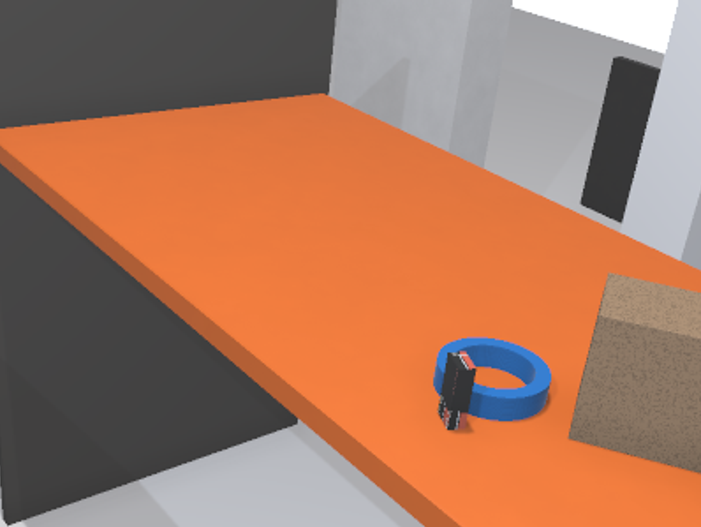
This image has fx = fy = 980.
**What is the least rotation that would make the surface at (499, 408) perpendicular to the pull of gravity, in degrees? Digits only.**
90

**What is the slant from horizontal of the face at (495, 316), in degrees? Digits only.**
0

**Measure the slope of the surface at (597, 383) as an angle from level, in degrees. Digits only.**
90

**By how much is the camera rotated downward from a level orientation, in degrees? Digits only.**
25

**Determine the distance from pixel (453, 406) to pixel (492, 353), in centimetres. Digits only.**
12

